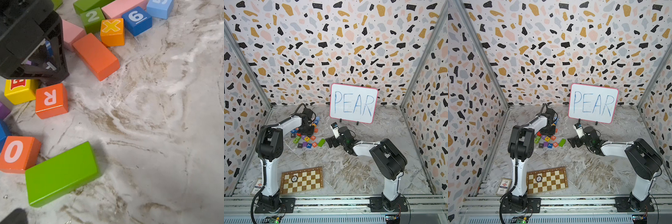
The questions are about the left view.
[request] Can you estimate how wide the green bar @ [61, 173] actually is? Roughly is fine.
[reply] 3cm
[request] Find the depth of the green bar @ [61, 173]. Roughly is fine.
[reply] 17cm
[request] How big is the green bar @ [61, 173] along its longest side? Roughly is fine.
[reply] 6cm
